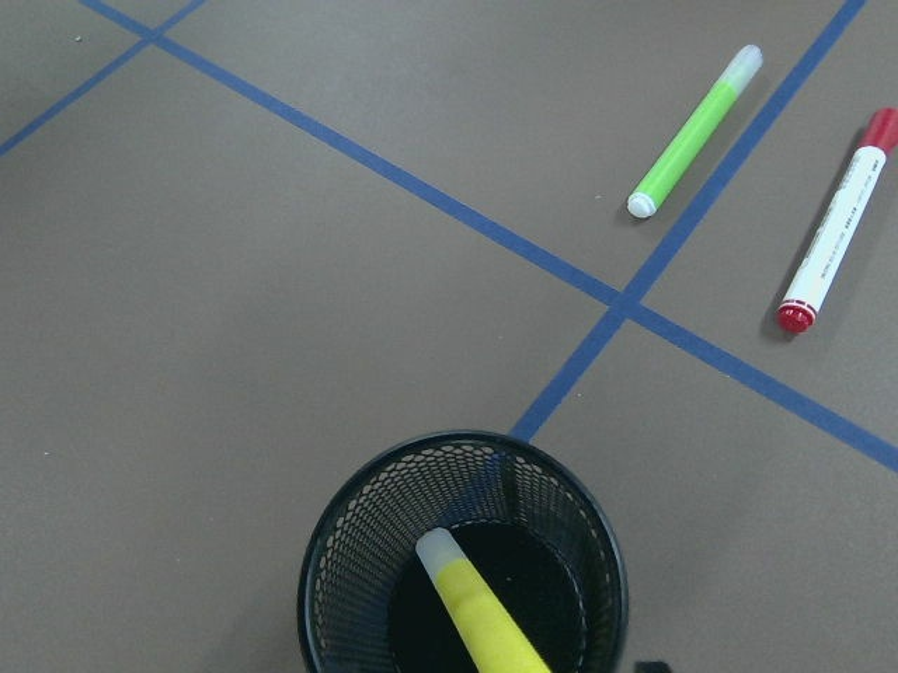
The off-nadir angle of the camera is 29 degrees.
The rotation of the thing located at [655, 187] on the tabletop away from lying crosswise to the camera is 53 degrees.
